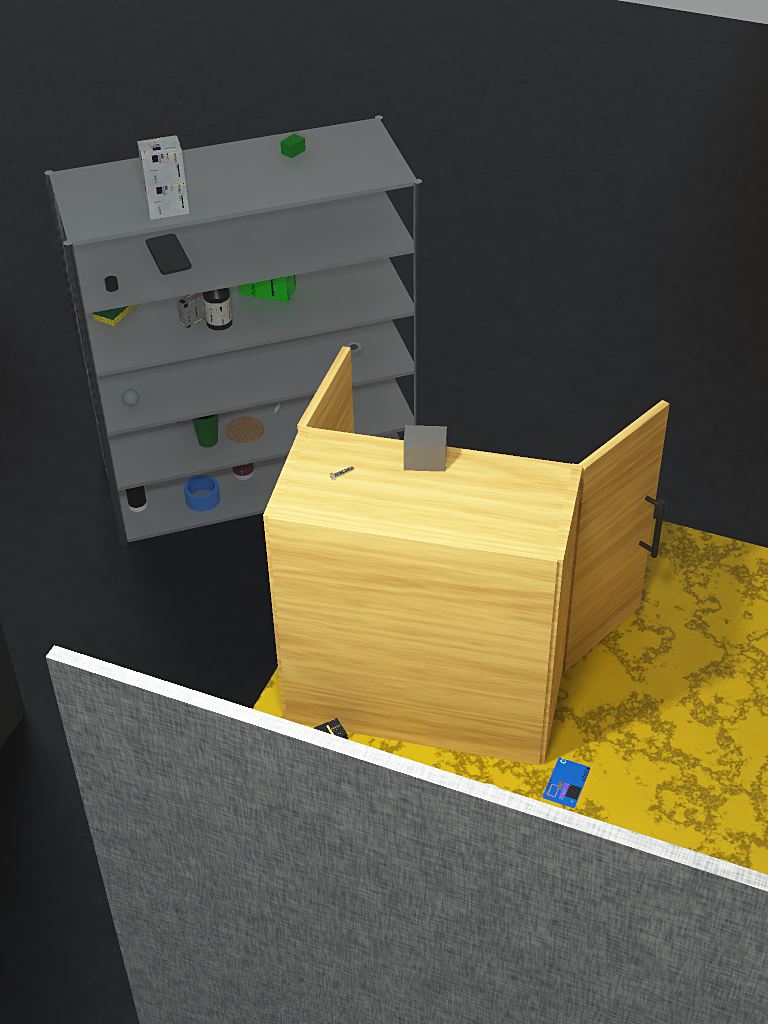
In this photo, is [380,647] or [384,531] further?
[380,647]

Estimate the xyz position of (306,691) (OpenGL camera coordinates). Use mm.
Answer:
(-125, -290, -2457)

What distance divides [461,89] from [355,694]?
12.830 feet

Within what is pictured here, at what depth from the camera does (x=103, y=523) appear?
161.77 inches

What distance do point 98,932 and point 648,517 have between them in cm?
151.9

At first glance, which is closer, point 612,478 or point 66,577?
point 612,478

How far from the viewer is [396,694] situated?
2410mm

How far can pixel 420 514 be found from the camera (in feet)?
7.226

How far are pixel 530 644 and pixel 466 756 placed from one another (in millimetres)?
300

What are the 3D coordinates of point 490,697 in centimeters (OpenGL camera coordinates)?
(16.6, -28.8, -236.2)

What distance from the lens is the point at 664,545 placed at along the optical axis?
281.0 cm

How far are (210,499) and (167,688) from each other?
2.326 meters

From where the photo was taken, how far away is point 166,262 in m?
3.655

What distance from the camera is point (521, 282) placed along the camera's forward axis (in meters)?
4.894

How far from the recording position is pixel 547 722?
237.7cm

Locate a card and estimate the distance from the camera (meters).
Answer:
[566, 782], 2.424 meters

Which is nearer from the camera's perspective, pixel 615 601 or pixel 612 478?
pixel 612 478

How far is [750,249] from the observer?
500.9 centimetres
